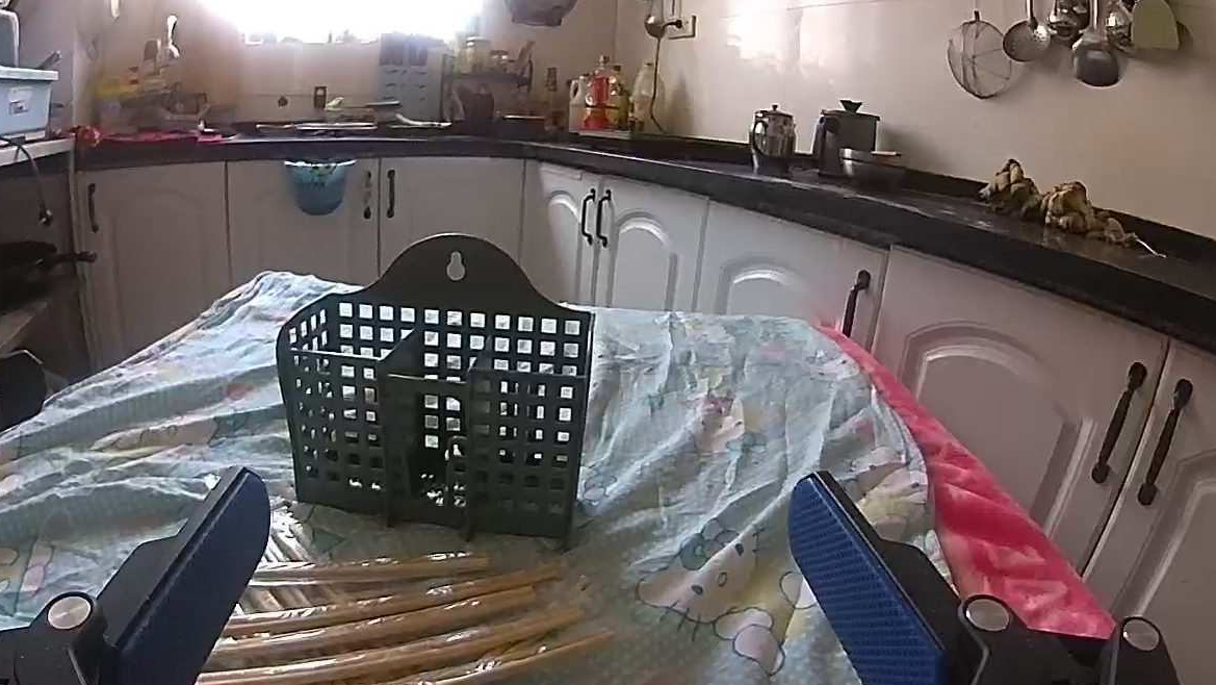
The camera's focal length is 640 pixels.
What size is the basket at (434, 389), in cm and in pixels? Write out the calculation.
Actual span ≈ 17.5 cm
Edges: (419, 522), (444, 236)
Span in pixels = √((444 − 419)² + (522 − 236)²) = 287 px
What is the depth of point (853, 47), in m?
1.305
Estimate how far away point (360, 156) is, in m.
1.607
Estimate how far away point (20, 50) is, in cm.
132.5
